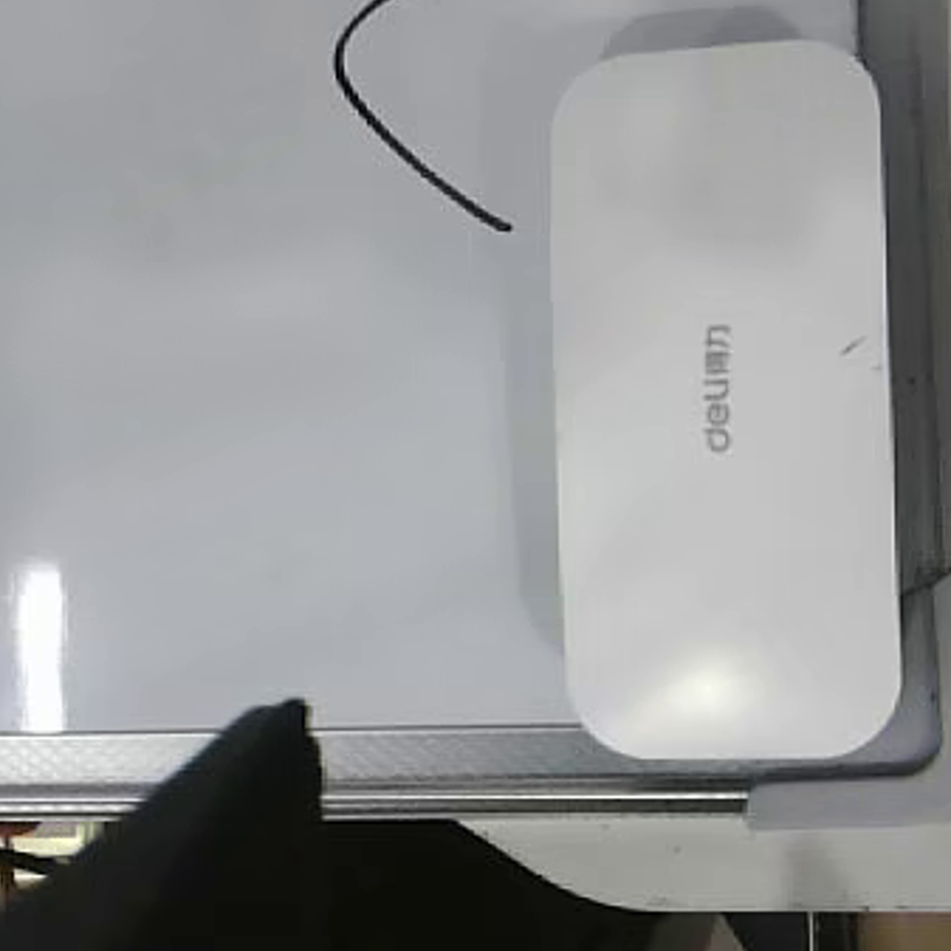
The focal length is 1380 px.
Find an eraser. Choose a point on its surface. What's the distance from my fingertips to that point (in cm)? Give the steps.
Where the fingertips would meet: pixel (659, 788), depth ≈ 12.1 cm
Eraser: pixel (732, 483), depth ≈ 24.0 cm
Ahead = object depth - fingertip depth = 24.0 - 12.1 = 11.9 cm
Right of the fingertips ≈ 1.2 cm
Down from the fingertips ≈ -2.8 cm
Distance = √(ahead² + right² + down²) = √(11.9² + 1.2² + (-2.8)²) = 12.3 cm
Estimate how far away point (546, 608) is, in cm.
27.7
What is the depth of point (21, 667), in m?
0.293
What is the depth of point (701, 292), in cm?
24.3
